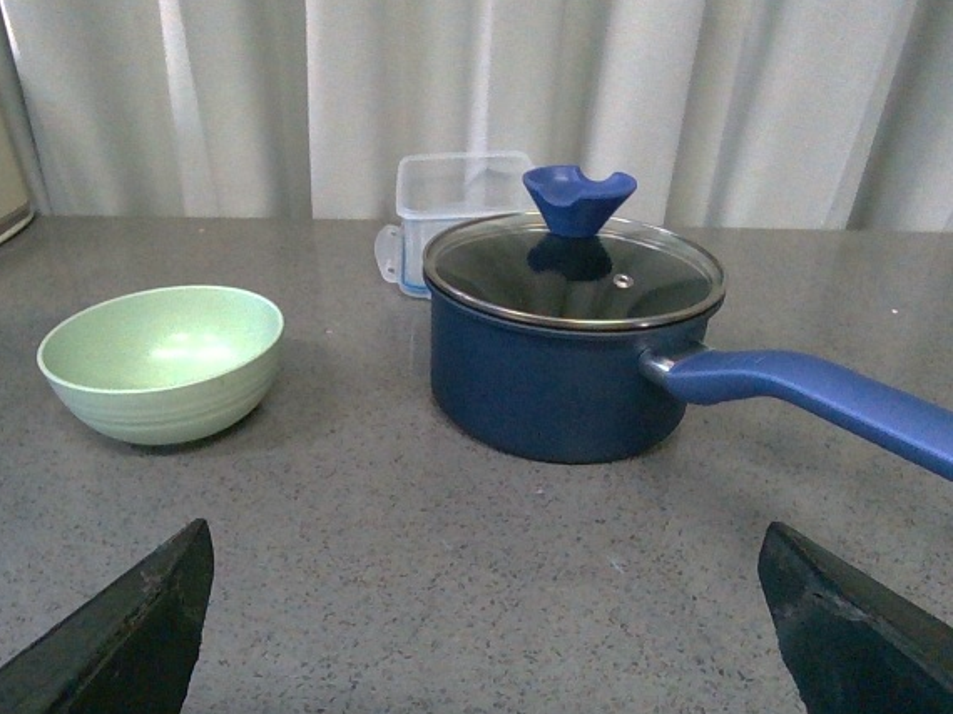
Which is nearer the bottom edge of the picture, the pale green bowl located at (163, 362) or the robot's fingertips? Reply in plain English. The robot's fingertips are nearer the bottom of the picture than the pale green bowl located at (163, 362).
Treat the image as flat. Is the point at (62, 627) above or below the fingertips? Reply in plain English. In the image, the point at (62, 627) is below the fingertips.
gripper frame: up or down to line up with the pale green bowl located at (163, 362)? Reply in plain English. In gripper coordinates, the vertical direction toward the pale green bowl located at (163, 362) is down.
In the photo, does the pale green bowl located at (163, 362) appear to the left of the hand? Yes
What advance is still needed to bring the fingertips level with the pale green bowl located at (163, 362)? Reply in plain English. Along where the gripper points, the separation between its tips and the pale green bowl located at (163, 362) is 30.6 cm.
